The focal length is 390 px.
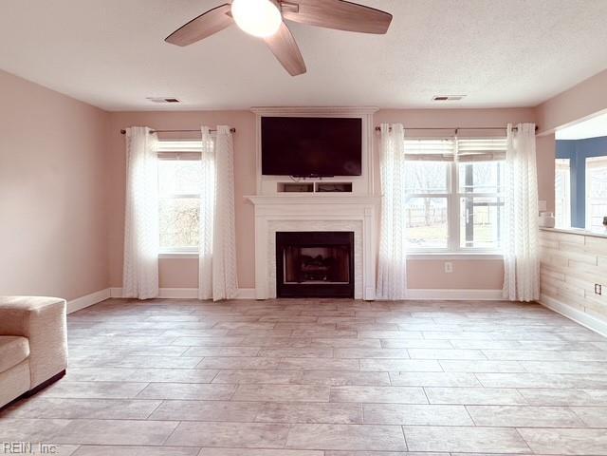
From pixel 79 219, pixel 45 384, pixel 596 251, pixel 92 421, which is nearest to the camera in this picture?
pixel 92 421

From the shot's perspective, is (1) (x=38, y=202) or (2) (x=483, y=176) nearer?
(1) (x=38, y=202)

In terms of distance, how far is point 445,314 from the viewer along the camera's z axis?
4.40 m

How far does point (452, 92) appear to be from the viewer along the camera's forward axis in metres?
4.35

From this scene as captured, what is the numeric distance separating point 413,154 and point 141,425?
434 centimetres

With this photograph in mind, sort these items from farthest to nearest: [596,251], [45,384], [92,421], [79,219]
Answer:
[79,219], [596,251], [45,384], [92,421]

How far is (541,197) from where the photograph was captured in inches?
198

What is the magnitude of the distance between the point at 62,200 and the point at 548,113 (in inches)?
230

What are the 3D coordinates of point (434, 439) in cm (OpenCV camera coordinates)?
(69, 110, 203)

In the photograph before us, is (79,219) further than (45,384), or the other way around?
(79,219)

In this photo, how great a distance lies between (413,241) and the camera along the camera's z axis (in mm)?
5289

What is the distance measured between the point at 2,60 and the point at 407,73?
12.0 feet

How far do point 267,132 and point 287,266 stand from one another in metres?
1.82

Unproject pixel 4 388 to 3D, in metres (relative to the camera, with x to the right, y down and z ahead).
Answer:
(-1.78, 0.95, 2.32)

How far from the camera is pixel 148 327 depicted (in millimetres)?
4027

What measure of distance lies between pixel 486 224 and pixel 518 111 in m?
1.51

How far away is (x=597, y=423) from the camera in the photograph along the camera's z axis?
85.4 inches

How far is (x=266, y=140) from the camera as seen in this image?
509 cm

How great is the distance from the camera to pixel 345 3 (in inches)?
76.9

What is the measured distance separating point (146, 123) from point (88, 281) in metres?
2.21

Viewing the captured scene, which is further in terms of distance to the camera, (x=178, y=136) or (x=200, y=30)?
(x=178, y=136)

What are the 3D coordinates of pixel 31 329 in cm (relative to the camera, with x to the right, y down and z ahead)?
(-180, 67, 258)

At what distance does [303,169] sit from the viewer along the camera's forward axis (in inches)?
200
